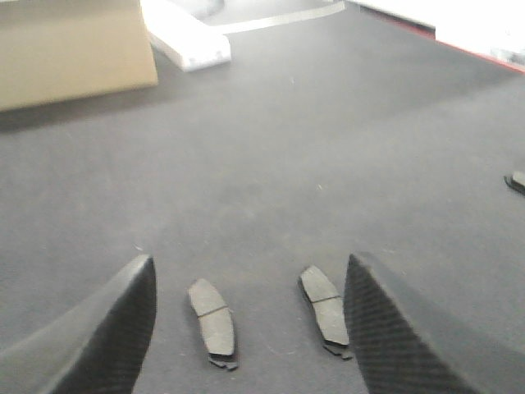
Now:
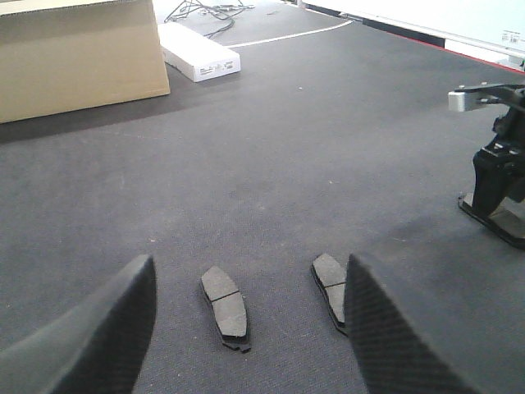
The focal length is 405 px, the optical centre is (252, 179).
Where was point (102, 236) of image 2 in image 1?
[88, 243]
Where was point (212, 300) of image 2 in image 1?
[199, 315]
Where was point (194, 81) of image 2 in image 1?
[184, 71]
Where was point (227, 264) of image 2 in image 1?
[215, 275]
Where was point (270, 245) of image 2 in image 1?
[258, 254]
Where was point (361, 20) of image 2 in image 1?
[353, 7]
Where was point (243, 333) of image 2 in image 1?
[230, 351]
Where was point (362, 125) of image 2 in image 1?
[353, 123]
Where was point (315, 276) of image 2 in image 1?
[302, 290]
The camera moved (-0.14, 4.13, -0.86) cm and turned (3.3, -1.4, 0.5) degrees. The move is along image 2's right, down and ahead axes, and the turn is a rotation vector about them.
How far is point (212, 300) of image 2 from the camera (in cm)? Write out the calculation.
Same point in image 1: (199, 315)
Lens distortion: small
Corrected for the turn = (199, 315) rotated by (-3.3, 1.4, -0.5) degrees = (209, 341)
Shift in y = 341 − 300 = 41 px
Pixels from centre = 341 − 179 = 162 px
Depth = (focal length × move down − pixels from centre × move ahead) / shift = (405 × 4.13 − 162 × (-0.86)) / 41 = (1672.65 − (-139.32)) / 41 = 1811.97 / 41 = 44.2 cm
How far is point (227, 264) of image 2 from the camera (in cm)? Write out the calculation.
Same point in image 1: (215, 275)
Lens distortion: small
Corrected for the turn = (215, 275) rotated by (-3.3, 1.4, -0.5) degrees = (225, 300)
Shift in y = 300 − 264 = 36 px
Pixels from centre = 300 − 179 = 121 px
Depth = (focal length × move down − pixels from centre × move ahead) / shift = (405 × 4.13 − 121 × (-0.86)) / 36 = (1672.65 − (-104.06)) / 36 = 1776.71 / 36 = 49.4 cm
